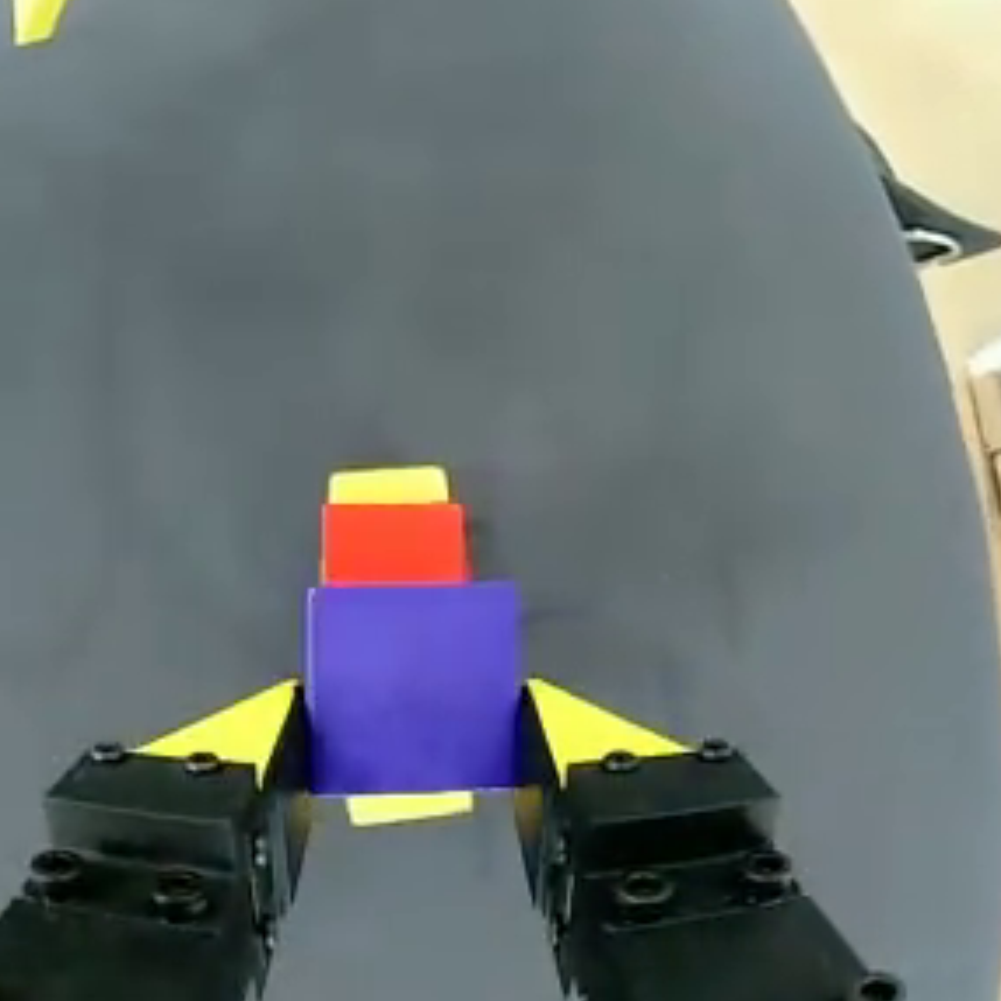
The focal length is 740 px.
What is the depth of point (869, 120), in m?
1.512
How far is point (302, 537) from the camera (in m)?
0.267
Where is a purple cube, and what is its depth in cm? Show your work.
Location: (411, 673)
Edge pixels: (306, 687), (519, 687)
Apparent span = 519 − 306 = 213 px
True span ≈ 3.3 cm
Distance from the camera = focal length × true span / apparent span = 740 × 3.3 / 213 = 11.5 cm
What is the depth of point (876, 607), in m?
0.291
